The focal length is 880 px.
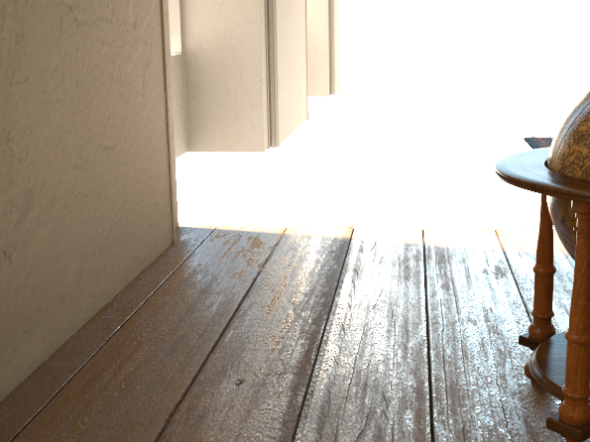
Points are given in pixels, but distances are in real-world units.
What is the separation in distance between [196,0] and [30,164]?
21.6 ft

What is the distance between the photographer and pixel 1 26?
359cm

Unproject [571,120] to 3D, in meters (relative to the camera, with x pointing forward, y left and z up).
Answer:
(2.95, -0.95, 0.34)

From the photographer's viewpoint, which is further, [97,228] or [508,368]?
[97,228]

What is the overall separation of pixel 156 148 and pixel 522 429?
327 centimetres

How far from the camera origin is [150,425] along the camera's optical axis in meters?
3.37

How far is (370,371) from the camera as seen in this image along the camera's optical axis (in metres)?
3.82

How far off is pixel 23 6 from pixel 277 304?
1.97 m

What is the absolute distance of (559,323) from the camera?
4.34 m

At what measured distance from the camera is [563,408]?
2.83 m

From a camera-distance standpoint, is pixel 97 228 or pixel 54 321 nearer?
pixel 54 321

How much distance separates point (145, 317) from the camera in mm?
4601

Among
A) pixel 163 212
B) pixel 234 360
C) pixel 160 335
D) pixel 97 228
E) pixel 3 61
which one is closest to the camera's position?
pixel 3 61

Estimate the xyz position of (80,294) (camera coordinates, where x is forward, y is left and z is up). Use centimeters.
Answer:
(448, 106, -37)

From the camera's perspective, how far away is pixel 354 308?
465 cm

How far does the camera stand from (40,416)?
348cm

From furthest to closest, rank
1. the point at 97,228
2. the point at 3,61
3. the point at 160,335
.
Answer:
the point at 97,228 > the point at 160,335 > the point at 3,61

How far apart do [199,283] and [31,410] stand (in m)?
1.74

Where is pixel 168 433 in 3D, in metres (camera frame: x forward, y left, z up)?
(3.30, 0.47, -0.78)

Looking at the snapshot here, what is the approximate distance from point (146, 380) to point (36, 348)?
54 cm

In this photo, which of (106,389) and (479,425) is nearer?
(479,425)

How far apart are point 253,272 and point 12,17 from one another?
224 cm

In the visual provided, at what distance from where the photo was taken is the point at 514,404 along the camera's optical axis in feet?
11.3
